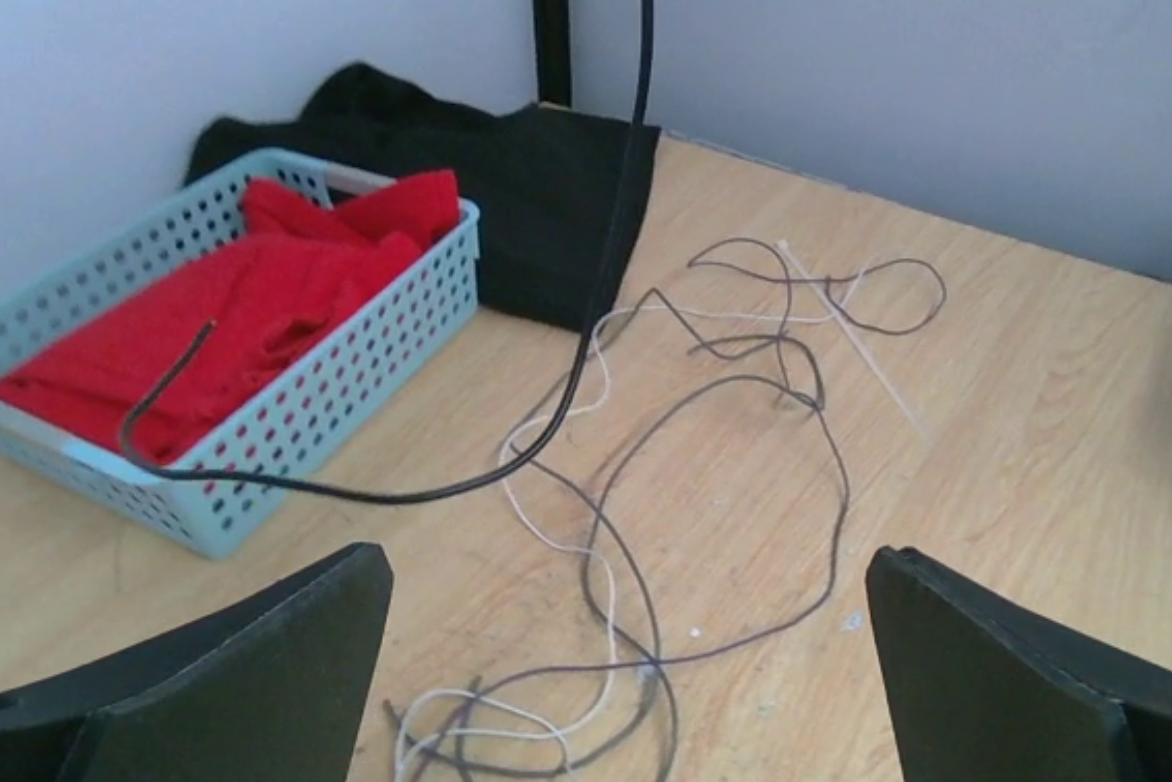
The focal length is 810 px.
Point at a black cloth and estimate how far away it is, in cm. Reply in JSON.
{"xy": [542, 168], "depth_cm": 69.6}
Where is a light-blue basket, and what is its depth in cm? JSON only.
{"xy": [298, 420], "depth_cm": 46.8}
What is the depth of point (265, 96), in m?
0.64
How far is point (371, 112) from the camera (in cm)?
67.5
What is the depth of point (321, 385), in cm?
47.5
